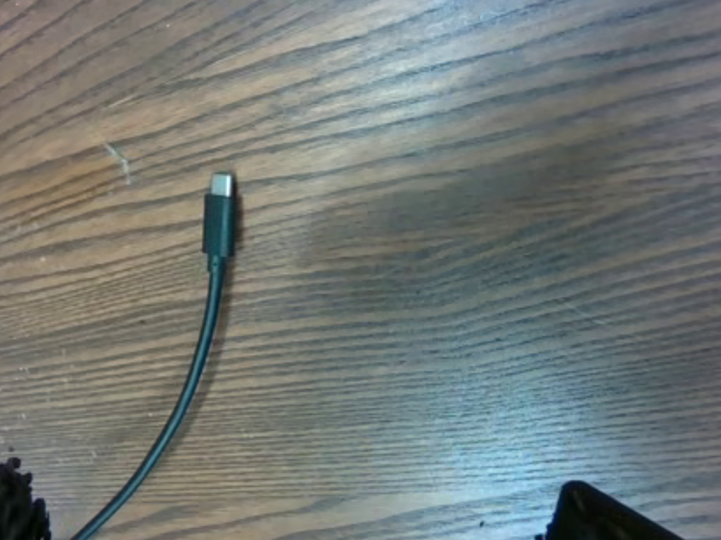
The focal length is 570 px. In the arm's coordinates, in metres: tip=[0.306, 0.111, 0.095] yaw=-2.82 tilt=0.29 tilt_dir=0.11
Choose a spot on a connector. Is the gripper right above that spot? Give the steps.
Connector: pixel (218, 222)
Going straight down, the gripper lands at: (397, 299)
Error right in the picture ≈ -0.059 m
Error up in the picture ≈ 0.024 m
Picture right, in the arm's axes = (cos(yaw), sin(yaw)) = (cos(-2.82), sin(-2.82)) = (-0.949, -0.316)
Picture up, in the arm's axes = (-sin(yaw), cos(yaw)) = (0.316, -0.949)
Move = error right * picture right + error up * picture up = -0.059 * (-0.949, -0.316) + 0.024 * (0.316, -0.949) = (0.064, -0.004) m
Target = tip + move = (0.306, 0.111) + (0.064, -0.004) = (0.370, 0.107) m
Length of the move = sqrt(0.064^2 + (-0.004)^2) = 0.064 m
Lined up (within 0.02 m)? 0.064 >= 0.02, so no
